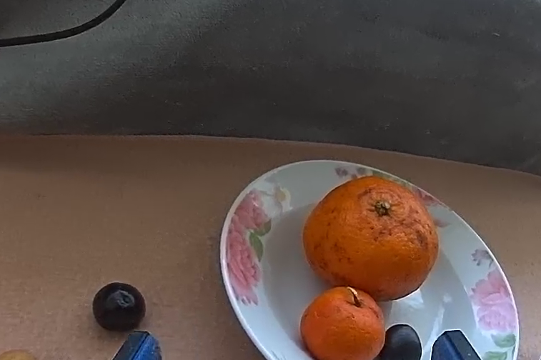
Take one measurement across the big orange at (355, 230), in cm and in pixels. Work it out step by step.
Physical span ≈ 7.1 cm
Endpoints: (310, 214), (436, 259)
Apparent span = √((436 - 310)² + (259 - 214)²) = 134 px
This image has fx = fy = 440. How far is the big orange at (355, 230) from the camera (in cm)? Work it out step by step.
Distance from the camera = focal length · physical span / apparent span = 440 · 7.1 / 134 = 23.3 cm
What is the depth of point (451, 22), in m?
0.262
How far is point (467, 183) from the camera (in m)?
0.371
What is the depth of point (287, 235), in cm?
25.1
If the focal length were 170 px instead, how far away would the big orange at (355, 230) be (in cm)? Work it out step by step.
Distance from the camera = focal length · physical span / apparent span = 170 · 7.1 / 134 = 9.0 cm
